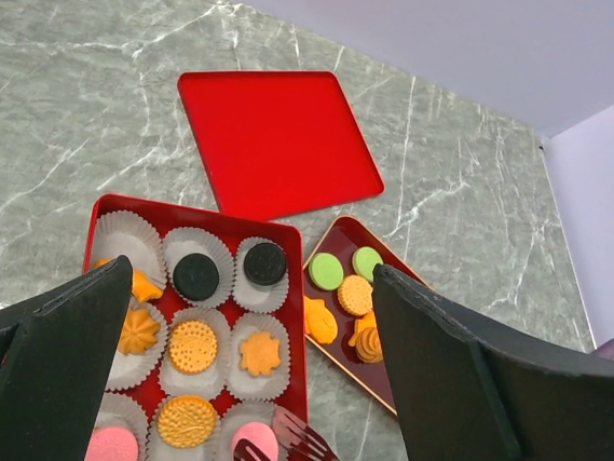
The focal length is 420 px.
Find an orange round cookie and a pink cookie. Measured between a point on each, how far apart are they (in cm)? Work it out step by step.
Orange round cookie: pixel (186, 423), depth ≈ 35.5 cm
Pink cookie: pixel (258, 433), depth ≈ 39.3 cm
Difference across the image ≈ 6.6 cm
Depth difference = 39.3 − 35.5 = 3.8 cm
Total distance = √(difference across the image² + depth difference²) = √(6.6² + 3.8²) = 7.6 cm
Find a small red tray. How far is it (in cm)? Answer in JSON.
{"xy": [284, 152], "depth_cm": 54.0}
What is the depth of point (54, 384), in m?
0.098
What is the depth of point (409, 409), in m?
0.110
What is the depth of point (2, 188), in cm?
38.0
